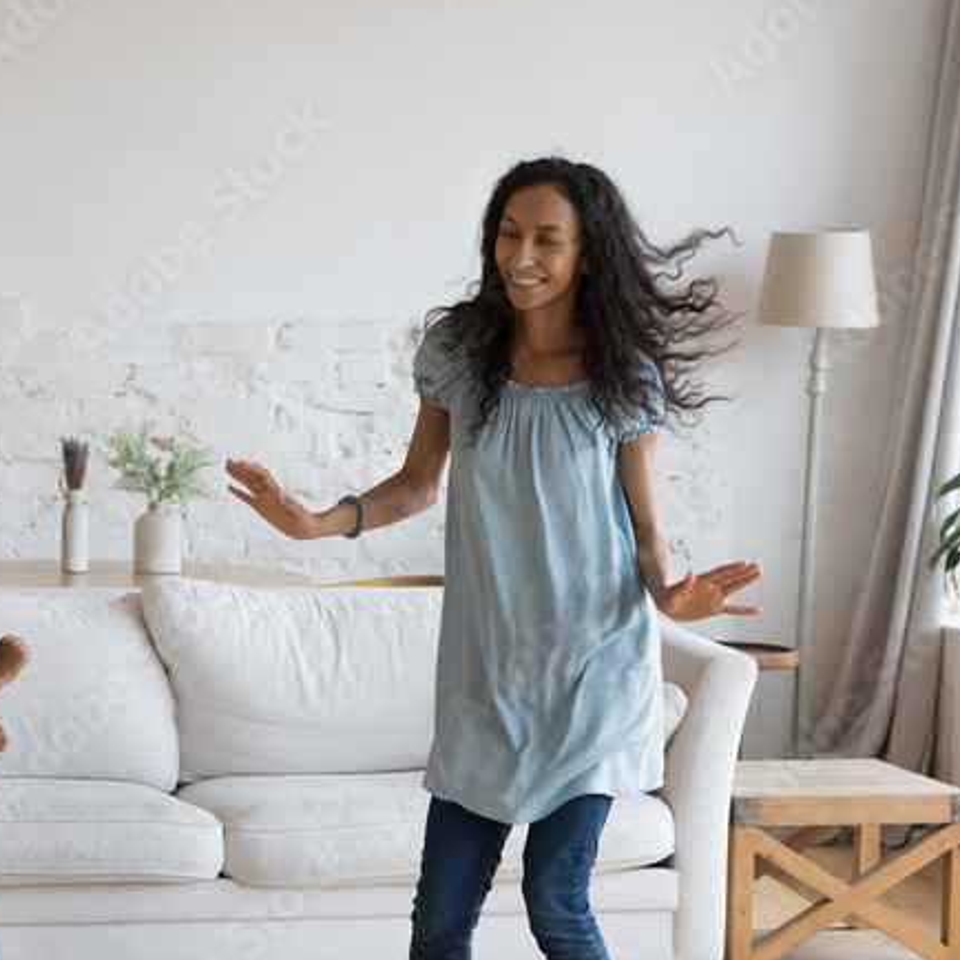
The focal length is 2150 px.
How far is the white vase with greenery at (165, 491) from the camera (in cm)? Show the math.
Edge pixels: (144, 425), (178, 573)
Physical size ~ 35.3 cm
Size in the image = sqrt((178 - 144)**2 + (573 - 425)**2) = 152 px
Depth = focal length * physical size / size in the image = 2150 * 35.3 / 152 = 499.3 cm
